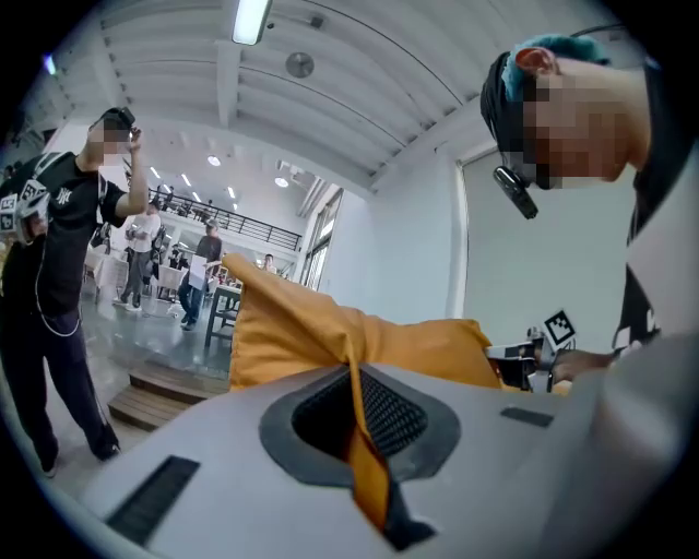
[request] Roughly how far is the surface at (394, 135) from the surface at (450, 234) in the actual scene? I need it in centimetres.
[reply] 126.2 centimetres
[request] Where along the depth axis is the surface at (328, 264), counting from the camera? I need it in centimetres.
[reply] 292.8 centimetres
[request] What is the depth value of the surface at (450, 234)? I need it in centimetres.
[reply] 95.2 centimetres
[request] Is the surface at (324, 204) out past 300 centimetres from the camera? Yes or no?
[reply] yes
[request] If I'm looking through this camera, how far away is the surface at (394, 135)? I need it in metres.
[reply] 1.331 metres
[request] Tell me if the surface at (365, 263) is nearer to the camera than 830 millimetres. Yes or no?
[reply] no
